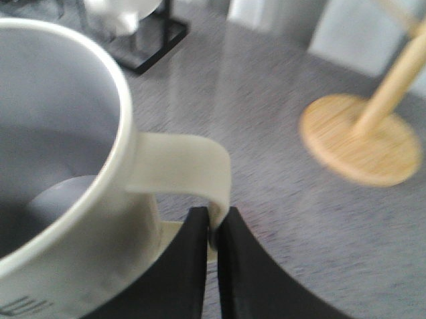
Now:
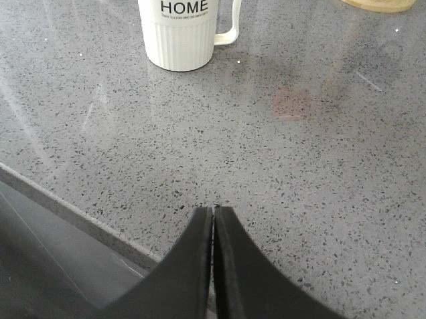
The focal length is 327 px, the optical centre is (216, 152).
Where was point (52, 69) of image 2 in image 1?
out of view
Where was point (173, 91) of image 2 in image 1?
out of view
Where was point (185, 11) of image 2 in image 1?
out of view
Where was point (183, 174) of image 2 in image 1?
out of view
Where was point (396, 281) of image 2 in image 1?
out of view
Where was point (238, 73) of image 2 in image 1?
out of view
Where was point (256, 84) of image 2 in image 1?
out of view
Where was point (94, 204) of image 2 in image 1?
out of view
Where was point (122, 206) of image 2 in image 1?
out of view
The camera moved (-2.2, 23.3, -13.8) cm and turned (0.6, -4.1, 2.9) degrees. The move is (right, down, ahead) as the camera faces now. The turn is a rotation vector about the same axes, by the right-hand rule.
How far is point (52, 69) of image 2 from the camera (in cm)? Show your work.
In image 1: out of view, so can't triangulate
Depth by eye ≈ 32.1 cm
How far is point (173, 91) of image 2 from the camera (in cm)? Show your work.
In image 1: out of view, so can't triangulate
Depth by eye ≈ 31.3 cm
